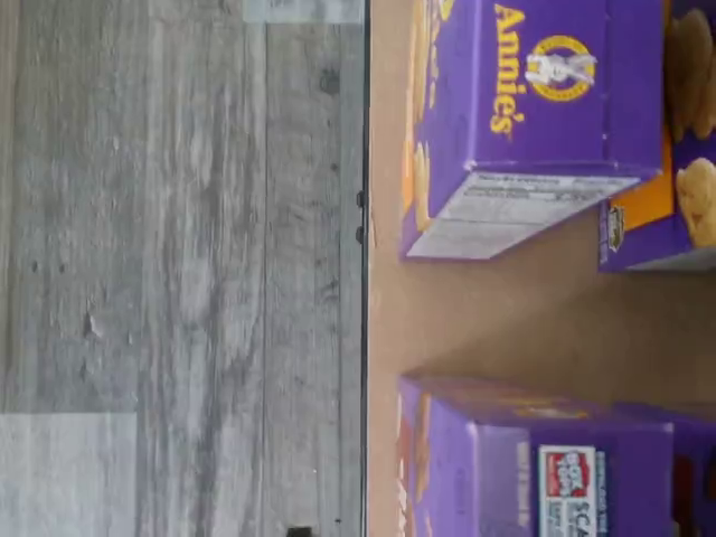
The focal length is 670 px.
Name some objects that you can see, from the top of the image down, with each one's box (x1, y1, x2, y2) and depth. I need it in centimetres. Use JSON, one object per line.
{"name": "purple cracker box", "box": [401, 0, 663, 260], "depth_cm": 15.9}
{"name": "brown cardboard sheet", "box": [368, 0, 716, 537], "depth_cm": 35.5}
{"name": "purple cracker box", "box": [599, 0, 716, 272], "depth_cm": 28.3}
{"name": "purple cracker box", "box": [396, 377, 673, 537], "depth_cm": 15.2}

